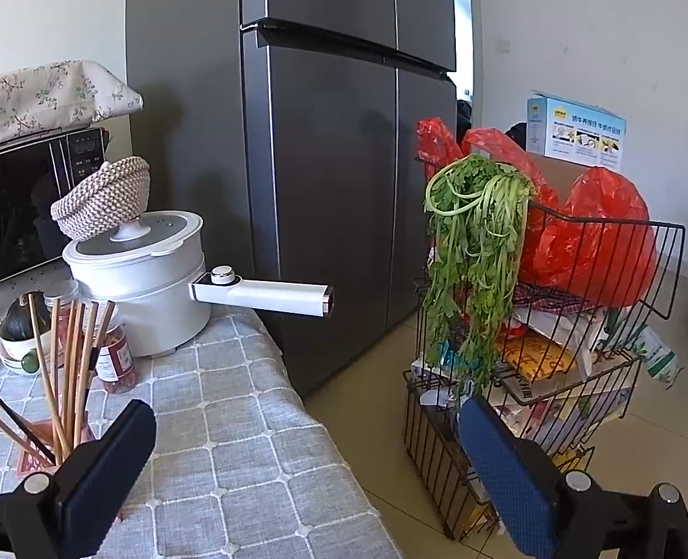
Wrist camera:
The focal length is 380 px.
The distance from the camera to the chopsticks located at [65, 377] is 0.280 meters.
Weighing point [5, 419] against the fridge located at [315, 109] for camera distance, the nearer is point [5, 419].
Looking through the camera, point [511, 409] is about 0.416 meters away.
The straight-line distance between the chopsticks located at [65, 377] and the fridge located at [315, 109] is 0.588 meters.
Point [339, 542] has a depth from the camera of 0.283 meters.
